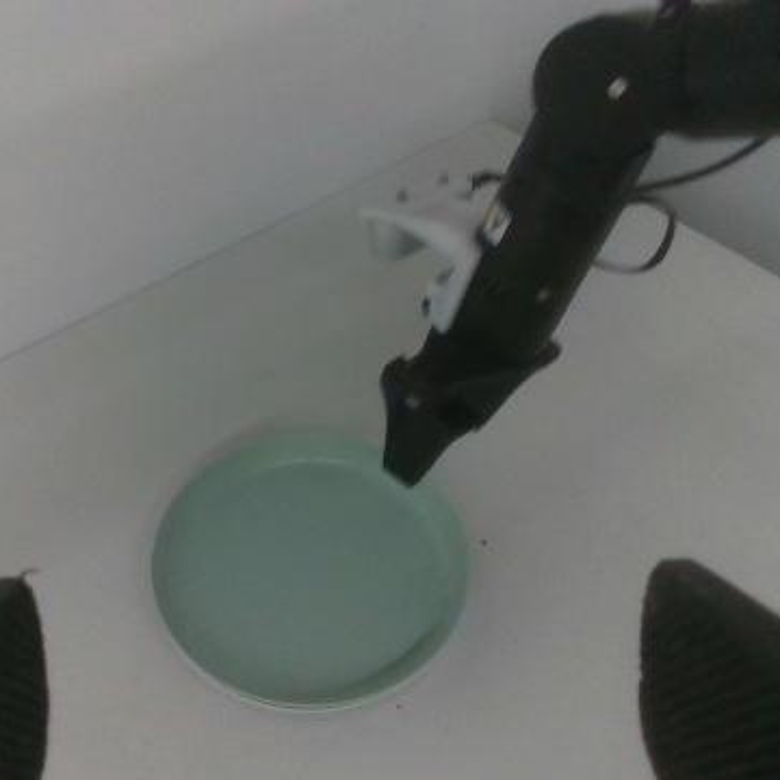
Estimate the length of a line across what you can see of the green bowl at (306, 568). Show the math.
Physical size ≈ 19.3 cm
Edges: (184, 486), (427, 657)
Apparent size = √((427 - 184)² + (657 - 486)²) = 297 px
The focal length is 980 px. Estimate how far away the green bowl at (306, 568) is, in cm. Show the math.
Distance from the camera = focal length × physical size / apparent size = 980 × 19.3 / 297 = 63.7 cm
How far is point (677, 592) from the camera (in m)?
0.107
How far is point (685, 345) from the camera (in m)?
0.737
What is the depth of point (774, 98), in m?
0.362
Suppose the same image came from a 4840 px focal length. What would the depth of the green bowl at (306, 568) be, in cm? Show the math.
Distance from the camera = focal length × physical size / apparent size = 4840 × 19.3 / 297 = 314.5 cm
